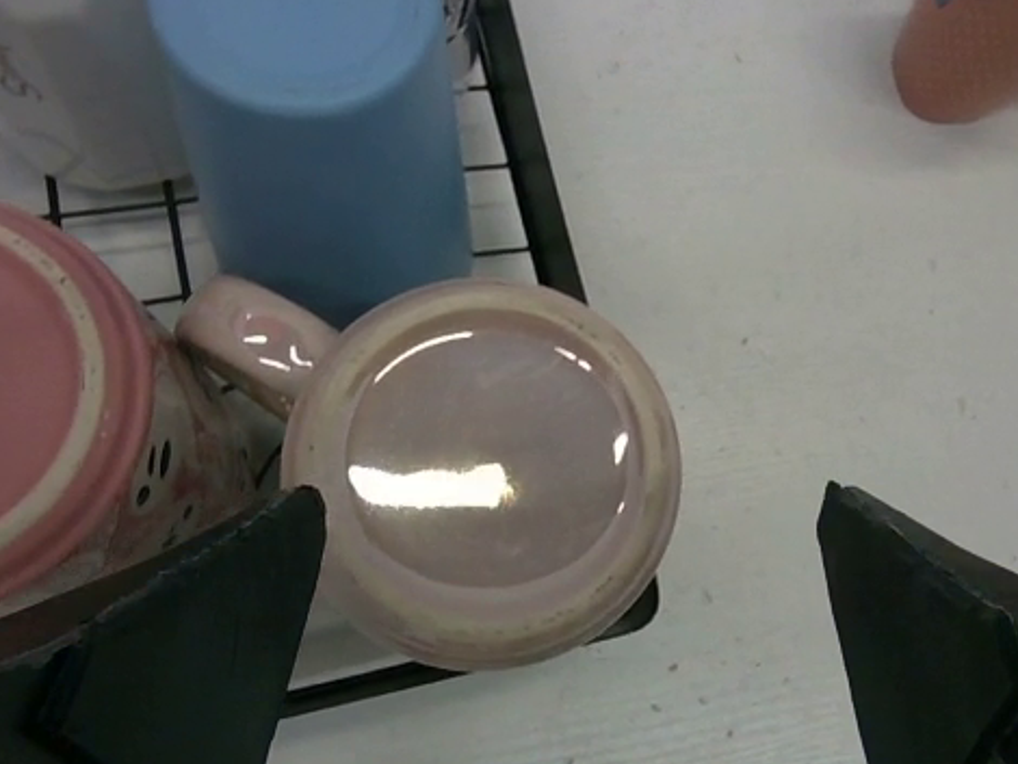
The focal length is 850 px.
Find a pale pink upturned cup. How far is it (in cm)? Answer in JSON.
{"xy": [486, 468], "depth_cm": 16.9}
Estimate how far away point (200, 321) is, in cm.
18.8
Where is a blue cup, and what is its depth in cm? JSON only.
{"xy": [306, 83], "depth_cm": 17.0}
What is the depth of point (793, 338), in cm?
35.5
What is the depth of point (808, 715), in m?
0.317
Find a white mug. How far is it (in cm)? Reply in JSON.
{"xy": [35, 40], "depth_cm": 21.8}
